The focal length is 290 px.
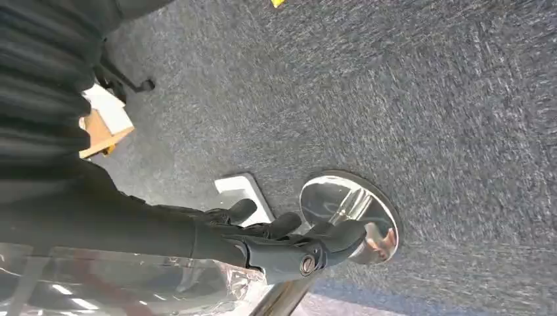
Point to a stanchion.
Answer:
[351,213]

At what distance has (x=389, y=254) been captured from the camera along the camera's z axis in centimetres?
81.5

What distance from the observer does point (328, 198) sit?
33.93 inches

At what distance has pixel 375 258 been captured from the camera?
0.86 meters
